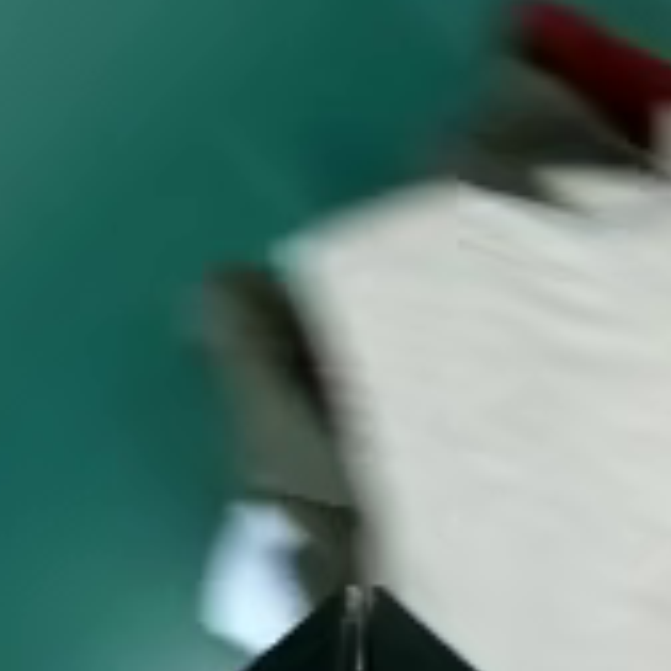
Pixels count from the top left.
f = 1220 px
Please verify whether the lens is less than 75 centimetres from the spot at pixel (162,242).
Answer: Yes.
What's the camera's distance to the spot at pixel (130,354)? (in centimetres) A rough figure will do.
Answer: 55 centimetres.
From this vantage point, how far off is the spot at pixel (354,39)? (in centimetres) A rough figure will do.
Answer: 54 centimetres.
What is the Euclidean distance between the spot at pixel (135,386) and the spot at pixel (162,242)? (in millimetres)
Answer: 66 millimetres.
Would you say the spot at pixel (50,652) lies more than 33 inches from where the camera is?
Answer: No.
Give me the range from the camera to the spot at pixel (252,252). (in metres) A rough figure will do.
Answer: 0.54 metres.
